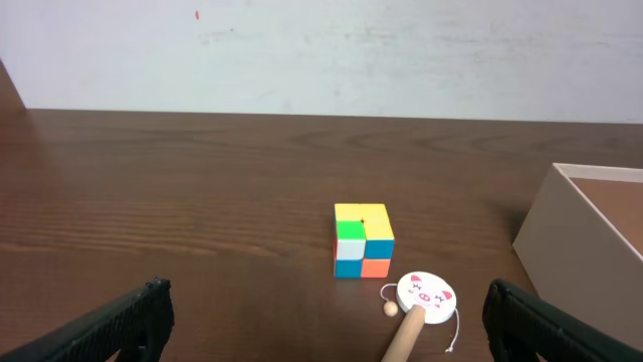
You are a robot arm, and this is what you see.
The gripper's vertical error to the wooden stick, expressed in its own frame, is 14.2 centimeters down.
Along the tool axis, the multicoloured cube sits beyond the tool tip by 15.8 centimeters.
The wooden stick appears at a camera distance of 24.3 centimeters.
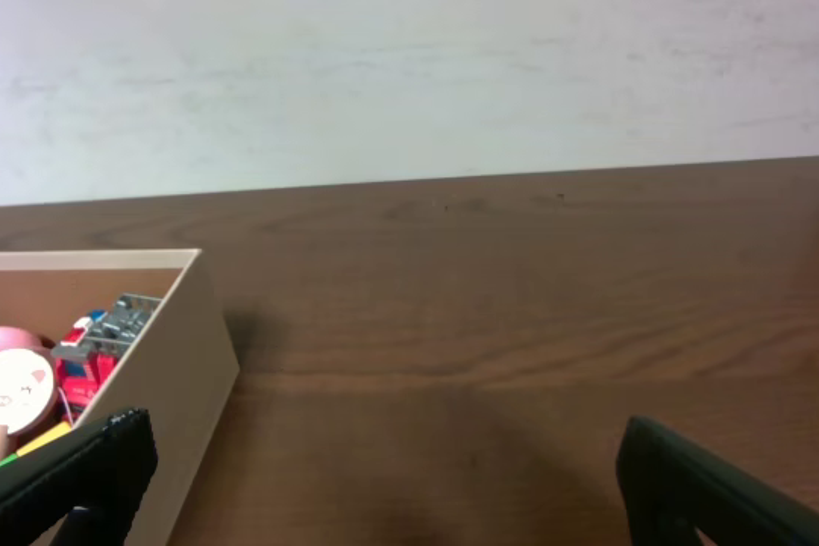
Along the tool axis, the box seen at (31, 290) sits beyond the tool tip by 20.5 centimeters.
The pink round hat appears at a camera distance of 29.8 centimeters.
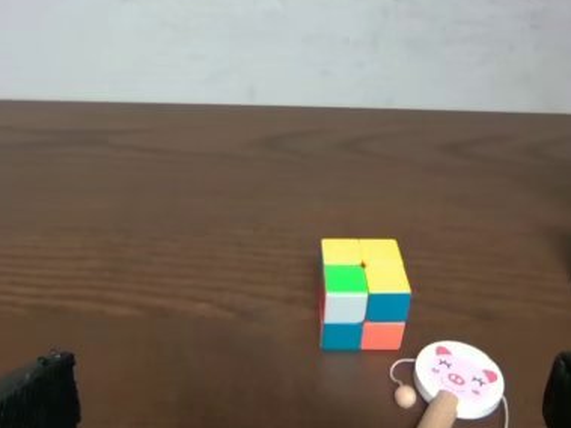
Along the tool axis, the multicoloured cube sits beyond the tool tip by 15.8 centimeters.
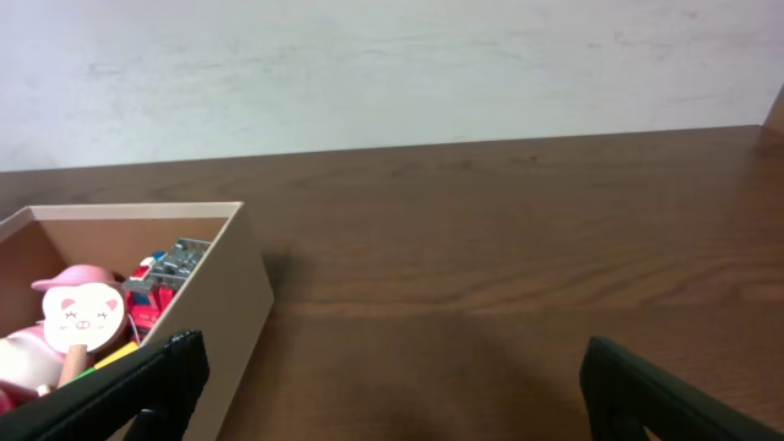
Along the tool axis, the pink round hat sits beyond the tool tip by 18.0 centimeters.
